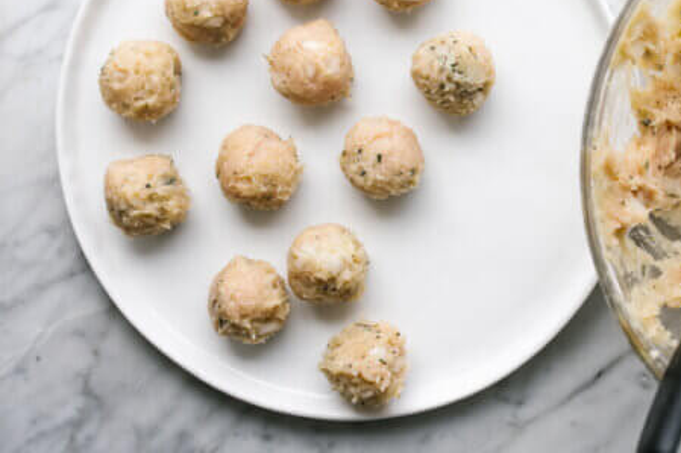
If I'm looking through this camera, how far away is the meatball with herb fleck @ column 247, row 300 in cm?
52.1
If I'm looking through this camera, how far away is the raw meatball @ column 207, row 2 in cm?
51.5
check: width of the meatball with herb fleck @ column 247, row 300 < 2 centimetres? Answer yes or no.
No
